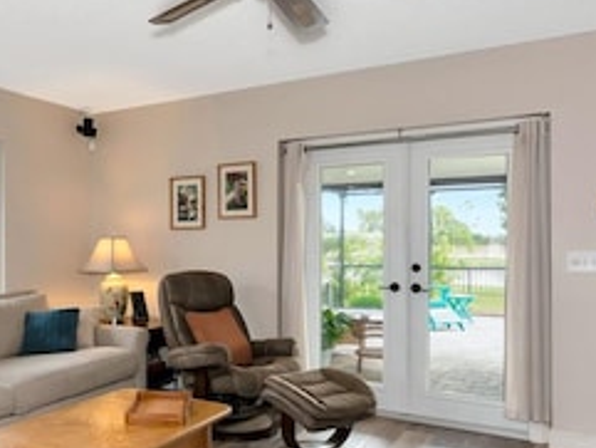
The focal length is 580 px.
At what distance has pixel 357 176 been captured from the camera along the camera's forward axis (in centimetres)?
439

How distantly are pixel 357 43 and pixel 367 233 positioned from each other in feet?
4.34

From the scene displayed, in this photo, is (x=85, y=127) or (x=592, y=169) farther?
(x=85, y=127)

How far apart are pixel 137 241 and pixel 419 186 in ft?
7.64

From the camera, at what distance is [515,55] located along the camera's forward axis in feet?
12.8

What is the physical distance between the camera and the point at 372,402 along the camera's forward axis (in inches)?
123

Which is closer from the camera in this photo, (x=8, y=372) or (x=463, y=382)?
(x=8, y=372)

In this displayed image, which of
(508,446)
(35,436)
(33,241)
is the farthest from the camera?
(33,241)

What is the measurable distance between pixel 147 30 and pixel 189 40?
0.91ft

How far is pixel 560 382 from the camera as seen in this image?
370 centimetres

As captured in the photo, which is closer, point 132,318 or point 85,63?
point 85,63

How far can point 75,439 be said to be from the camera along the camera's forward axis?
2170mm

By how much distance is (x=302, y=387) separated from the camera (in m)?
3.15

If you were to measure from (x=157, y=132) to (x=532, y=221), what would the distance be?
289cm

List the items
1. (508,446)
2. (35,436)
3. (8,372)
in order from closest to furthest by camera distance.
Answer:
(35,436)
(8,372)
(508,446)

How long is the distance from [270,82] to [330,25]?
1.10 metres

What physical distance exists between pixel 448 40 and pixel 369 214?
1.22 m

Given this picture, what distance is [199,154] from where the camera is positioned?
4.70 meters

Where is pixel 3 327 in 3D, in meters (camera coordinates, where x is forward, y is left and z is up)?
(3.57, 1.98, -0.69)

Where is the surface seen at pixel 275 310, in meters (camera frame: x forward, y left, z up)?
(4.41, 0.22, -0.67)

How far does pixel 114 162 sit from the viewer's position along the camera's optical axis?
4.98 metres

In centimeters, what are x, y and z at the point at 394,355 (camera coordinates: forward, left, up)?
(420, -63, -94)

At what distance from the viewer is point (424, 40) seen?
3.77m
